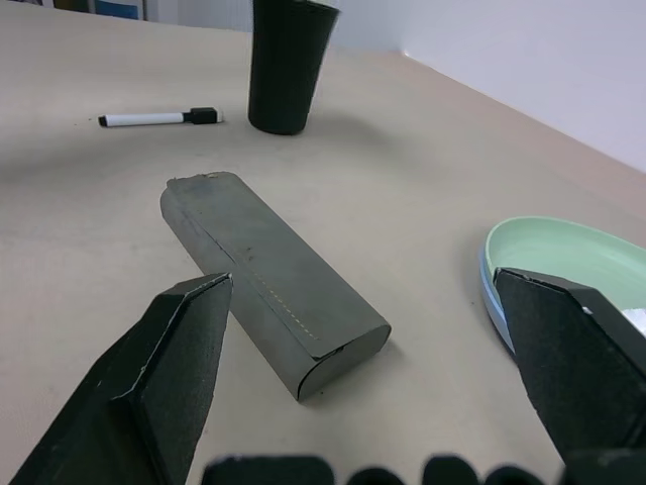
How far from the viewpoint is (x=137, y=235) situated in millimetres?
239

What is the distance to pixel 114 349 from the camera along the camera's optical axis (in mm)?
66

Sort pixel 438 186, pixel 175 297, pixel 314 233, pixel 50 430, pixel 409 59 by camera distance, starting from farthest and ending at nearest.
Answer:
pixel 409 59 → pixel 438 186 → pixel 314 233 → pixel 175 297 → pixel 50 430

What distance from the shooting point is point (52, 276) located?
0.201 m

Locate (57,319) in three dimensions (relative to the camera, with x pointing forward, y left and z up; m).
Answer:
(0.181, 0.120, -0.036)

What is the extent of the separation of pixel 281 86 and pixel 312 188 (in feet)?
0.357

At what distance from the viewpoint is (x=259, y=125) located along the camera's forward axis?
39.1cm

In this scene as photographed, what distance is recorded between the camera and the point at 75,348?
172 mm

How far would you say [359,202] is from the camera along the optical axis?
325 millimetres

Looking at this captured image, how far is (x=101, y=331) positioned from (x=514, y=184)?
40.7 centimetres

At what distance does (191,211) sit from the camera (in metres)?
0.225

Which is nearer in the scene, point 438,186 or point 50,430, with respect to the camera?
point 50,430

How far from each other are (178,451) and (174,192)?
0.622 feet

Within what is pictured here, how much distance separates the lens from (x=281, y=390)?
0.581 ft

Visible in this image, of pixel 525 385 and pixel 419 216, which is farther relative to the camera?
pixel 419 216

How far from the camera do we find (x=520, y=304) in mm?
91

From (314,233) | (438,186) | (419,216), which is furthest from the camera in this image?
(438,186)

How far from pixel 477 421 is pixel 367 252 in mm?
123

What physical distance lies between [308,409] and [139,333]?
122 millimetres

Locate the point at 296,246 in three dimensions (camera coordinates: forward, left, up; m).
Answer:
(0.216, 0.012, -0.002)

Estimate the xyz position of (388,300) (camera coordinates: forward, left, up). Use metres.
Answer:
(0.237, -0.042, -0.035)

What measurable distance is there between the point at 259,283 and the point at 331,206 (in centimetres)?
13.4
